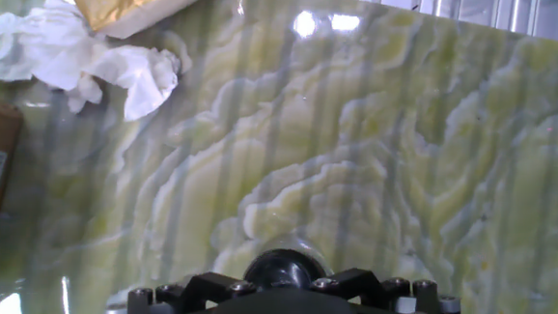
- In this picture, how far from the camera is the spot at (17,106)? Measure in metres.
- The camera is 0.399 metres from the spot at (17,106).
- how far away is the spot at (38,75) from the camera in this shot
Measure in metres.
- Around 0.384 metres.
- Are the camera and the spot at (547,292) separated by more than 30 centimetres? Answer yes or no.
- Yes
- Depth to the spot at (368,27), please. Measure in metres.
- About 0.421 metres.
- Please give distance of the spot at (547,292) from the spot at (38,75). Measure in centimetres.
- They're about 52.1 centimetres apart.
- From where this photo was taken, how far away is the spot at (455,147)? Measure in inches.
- The spot at (455,147) sits about 16.7 inches away.
